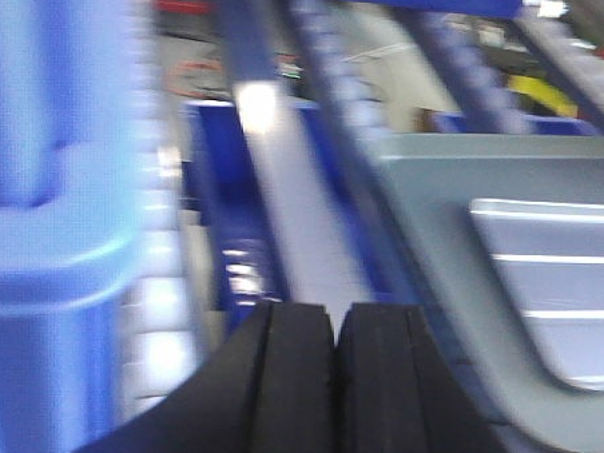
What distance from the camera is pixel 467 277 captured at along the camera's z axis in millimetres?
376

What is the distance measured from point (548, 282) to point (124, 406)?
0.245m

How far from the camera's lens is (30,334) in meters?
0.177

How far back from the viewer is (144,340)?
1.093ft

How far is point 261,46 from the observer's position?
536 millimetres

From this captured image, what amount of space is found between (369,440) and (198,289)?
0.307 m

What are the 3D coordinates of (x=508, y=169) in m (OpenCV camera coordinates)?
(0.149, -0.042, 0.473)

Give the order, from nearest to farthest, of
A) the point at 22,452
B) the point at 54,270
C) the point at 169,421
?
the point at 169,421
the point at 54,270
the point at 22,452

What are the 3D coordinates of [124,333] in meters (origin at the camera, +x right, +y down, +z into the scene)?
(-0.085, 0.052, 0.325)

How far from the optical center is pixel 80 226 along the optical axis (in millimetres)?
159

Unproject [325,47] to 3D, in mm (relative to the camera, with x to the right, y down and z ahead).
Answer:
(22, -166, 606)

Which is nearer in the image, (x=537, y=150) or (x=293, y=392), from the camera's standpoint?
(x=293, y=392)

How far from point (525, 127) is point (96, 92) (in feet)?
1.550

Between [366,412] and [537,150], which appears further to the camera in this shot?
[537,150]

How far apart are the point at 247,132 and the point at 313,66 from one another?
0.173 metres

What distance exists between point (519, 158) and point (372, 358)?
1.396 ft

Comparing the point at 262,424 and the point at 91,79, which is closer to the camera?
the point at 262,424

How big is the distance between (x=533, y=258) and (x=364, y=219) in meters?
0.106

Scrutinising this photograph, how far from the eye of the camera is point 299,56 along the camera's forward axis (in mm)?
598

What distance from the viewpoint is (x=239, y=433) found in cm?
7.6

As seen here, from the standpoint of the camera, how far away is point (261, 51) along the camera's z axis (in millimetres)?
530

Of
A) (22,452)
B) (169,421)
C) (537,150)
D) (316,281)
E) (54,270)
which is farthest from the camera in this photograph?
(537,150)

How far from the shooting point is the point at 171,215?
0.409 meters
